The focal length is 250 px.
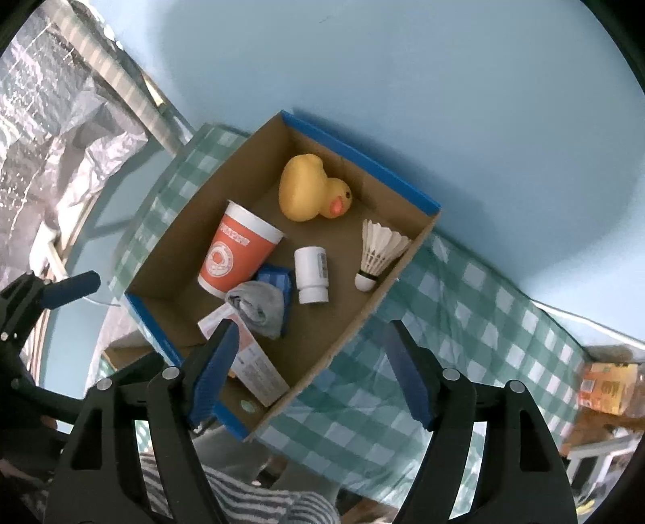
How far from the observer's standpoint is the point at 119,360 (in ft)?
2.310

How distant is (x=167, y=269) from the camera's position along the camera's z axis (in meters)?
0.262

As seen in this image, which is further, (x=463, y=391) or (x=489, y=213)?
(x=489, y=213)

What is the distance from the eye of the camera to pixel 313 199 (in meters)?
0.268

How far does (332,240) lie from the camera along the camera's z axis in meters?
0.309

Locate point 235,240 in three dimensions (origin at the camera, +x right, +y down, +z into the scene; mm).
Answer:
(-92, -29, 254)

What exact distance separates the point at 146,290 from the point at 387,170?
308mm

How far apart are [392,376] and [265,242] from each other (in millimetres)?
224

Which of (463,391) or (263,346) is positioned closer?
(463,391)

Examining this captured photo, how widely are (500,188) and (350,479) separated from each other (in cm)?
39.8

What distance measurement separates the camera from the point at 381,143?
0.229 metres

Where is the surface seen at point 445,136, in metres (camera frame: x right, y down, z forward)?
(0.107, -0.112, 0.169)

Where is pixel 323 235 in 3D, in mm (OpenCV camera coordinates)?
(4, -42, 313)

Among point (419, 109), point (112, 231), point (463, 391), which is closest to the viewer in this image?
point (463, 391)

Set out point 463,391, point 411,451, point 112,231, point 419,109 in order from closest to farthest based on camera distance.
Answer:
1. point 463,391
2. point 419,109
3. point 411,451
4. point 112,231

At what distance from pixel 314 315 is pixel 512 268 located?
267 mm

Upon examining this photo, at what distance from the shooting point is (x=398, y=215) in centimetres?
27.0

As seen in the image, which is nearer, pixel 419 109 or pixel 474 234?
pixel 419 109

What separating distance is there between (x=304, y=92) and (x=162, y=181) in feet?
1.016

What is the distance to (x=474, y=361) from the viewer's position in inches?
10.54

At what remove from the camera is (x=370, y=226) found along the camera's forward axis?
0.891 feet

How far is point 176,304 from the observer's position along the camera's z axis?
311mm

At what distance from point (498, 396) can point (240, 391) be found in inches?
10.94
